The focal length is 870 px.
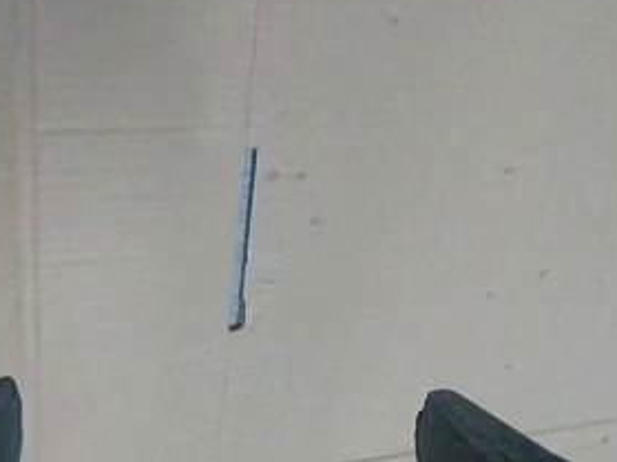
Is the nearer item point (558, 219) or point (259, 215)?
point (259, 215)

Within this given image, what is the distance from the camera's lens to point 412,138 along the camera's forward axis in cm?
27.4

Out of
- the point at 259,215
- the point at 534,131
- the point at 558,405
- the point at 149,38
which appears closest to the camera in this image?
the point at 149,38

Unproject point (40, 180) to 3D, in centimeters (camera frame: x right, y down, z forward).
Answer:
(-7.2, -1.4, 22.9)

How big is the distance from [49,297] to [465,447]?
15.6 centimetres

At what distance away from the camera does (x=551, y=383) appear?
13.52 inches

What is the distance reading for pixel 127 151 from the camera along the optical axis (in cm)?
23.6

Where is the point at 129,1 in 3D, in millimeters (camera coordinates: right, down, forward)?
(-46, -59, 222)

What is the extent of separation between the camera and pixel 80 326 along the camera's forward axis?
250mm

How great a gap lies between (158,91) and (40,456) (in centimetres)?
11.9

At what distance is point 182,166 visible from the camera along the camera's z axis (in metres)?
0.245

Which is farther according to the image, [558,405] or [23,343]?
[558,405]

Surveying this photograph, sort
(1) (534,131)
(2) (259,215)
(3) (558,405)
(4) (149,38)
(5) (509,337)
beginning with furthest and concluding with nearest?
(3) (558,405) > (5) (509,337) > (1) (534,131) > (2) (259,215) > (4) (149,38)

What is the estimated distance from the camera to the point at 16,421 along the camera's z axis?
144mm

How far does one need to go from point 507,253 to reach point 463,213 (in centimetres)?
2.7

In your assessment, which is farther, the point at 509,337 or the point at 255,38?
the point at 509,337

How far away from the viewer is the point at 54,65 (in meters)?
0.220

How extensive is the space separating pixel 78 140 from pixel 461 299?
14.7cm

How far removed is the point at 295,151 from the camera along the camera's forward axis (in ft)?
0.848

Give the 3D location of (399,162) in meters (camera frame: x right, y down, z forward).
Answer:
(0.027, -0.021, 0.275)

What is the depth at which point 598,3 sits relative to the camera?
284mm

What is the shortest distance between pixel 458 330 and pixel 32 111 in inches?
6.62

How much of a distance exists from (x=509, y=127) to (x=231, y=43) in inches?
3.95
